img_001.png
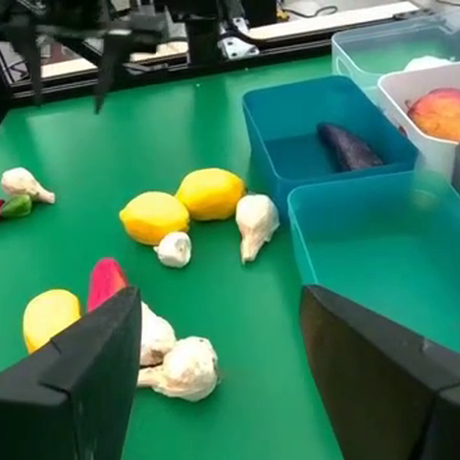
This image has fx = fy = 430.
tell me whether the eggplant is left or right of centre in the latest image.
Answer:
right
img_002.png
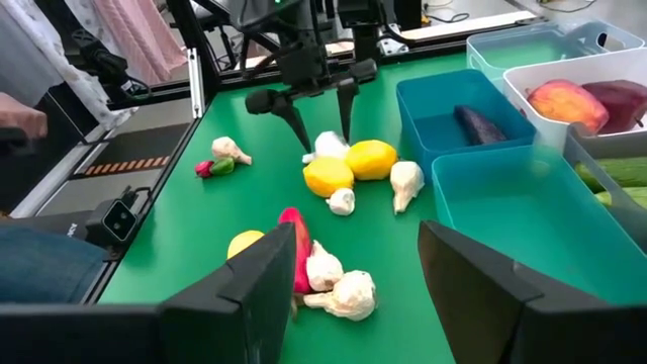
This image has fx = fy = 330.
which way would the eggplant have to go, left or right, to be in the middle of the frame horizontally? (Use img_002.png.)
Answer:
left
